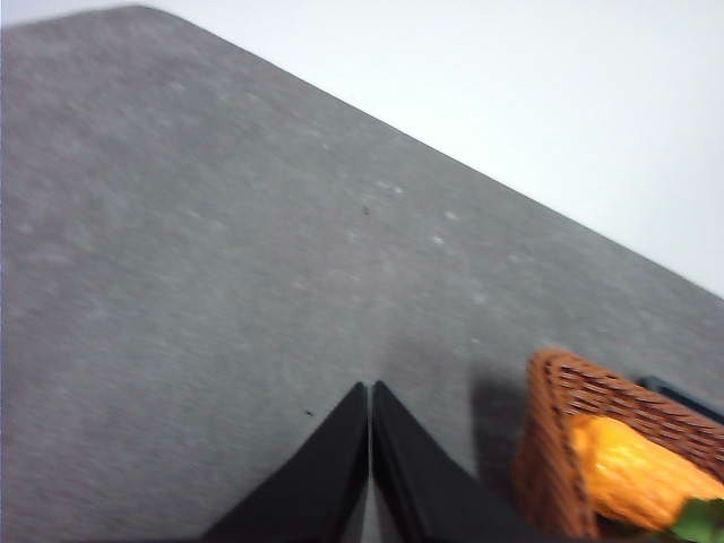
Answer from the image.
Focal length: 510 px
Along the viewing direction, how far away is pixel (326, 276)?
A) 154 millimetres B) 373 millimetres C) 99 millimetres D) 240 millimetres
=> B)
Compute the depth of pixel (578, 389) in camera coordinates.
A) 141 millimetres B) 310 millimetres
=> B)
Depth estimate for pixel (3, 227), please.
A) 111 millimetres B) 271 millimetres C) 174 millimetres
=> B)
How far off is pixel (483, 432) from whoever took this picture?
A) 620 millimetres B) 321 millimetres
=> B)
Between pixel (131, 82) and pixel (270, 480), which is nearer the lens?
A) pixel (131, 82) B) pixel (270, 480)
=> B)
please estimate depth for pixel (208, 456)
A) 227 millimetres B) 136 millimetres
=> A)
Now find how far pixel (208, 456) is from pixel (3, 227).
A) 97 millimetres B) 167 millimetres
=> B)
